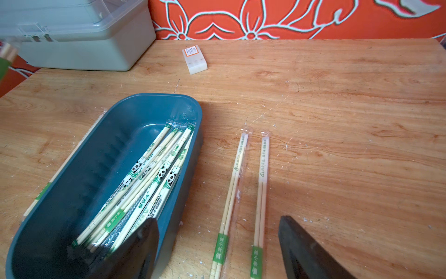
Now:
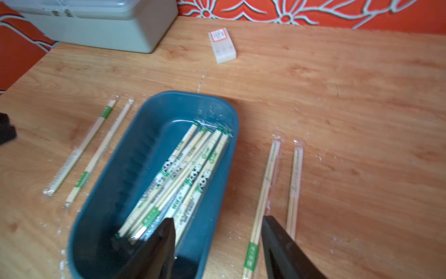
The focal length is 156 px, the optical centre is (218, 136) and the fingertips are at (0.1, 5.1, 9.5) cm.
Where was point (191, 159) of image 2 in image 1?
[161, 158]
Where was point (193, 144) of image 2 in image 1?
[164, 144]
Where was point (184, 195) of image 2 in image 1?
[151, 193]
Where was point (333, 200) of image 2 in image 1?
[301, 182]
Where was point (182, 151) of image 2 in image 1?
[153, 152]
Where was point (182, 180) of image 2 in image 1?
[150, 179]
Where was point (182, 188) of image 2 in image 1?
[150, 186]
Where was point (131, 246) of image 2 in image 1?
[90, 254]
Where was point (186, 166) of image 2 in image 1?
[155, 165]
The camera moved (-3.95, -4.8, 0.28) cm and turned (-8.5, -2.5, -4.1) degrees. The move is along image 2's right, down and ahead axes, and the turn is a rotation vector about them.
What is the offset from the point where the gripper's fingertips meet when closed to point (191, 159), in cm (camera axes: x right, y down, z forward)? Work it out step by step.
Match in image 1: (161, 158)
Lens distortion: small
Without the rotation = (161, 158) rotated by (8.5, 2.5, 4.1) degrees = (168, 131)
Disparity in y = 131 - 159 = -28 px
Pixels from centre = 131 - 136 = -5 px
Depth = (focal length * move down - pixels from centre * move ahead) / disparity = (156 * (-4.8) - (-5) * 0.28) / (-28) = (-748.8 - (-1.4)) / (-28) = -747.4 / (-28) = 26.7 cm
Right of the camera ≈ -4.7 cm
Down from the camera ≈ 3.6 cm
From the fingertips = (right, down, depth) - fingertips = (-4.7, 3.6, 26.7) - (0.1, 5.1, 9.5) = (-4.8, -1.5, 17.2) cm
Would the fingertips close on that exact spot? no
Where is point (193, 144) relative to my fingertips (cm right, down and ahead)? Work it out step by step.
Match in image 1: (164, 144)
Lens distortion: small
Without the rotation = (164, 144) rotated by (8.5, 2.5, 4.1) degrees = (172, 117)
Disparity in y = 117 - 144 = -27 px
Pixels from centre = 117 - 136 = -19 px
Depth = (focal length * move down - pixels from centre * move ahead) / disparity = (156 * (-4.8) - (-19) * 0.28) / (-27) = (-748.8 - (-5.32)) / (-27) = -743.48 / (-27) = 27.5 cm
Right of the camera ≈ -4.4 cm
Down from the camera ≈ 1.2 cm
From the fingertips = (right, down, depth) - fingertips = (-4.4, 1.2, 27.5) - (0.1, 5.1, 9.5) = (-4.5, -3.9, 18.0) cm
Would the fingertips close on that exact spot? no
